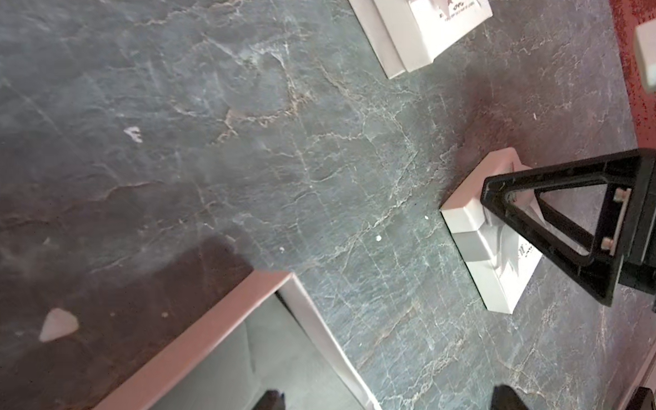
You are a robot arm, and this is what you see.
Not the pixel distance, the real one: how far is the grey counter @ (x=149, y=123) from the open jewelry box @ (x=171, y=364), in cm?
7.7 centimetres

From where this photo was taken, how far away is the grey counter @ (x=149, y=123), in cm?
14.5 centimetres

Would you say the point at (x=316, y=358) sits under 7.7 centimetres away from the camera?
no

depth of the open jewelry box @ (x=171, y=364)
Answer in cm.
12.7 centimetres

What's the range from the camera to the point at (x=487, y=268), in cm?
21.7 centimetres

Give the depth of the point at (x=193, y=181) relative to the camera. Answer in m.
0.150 metres

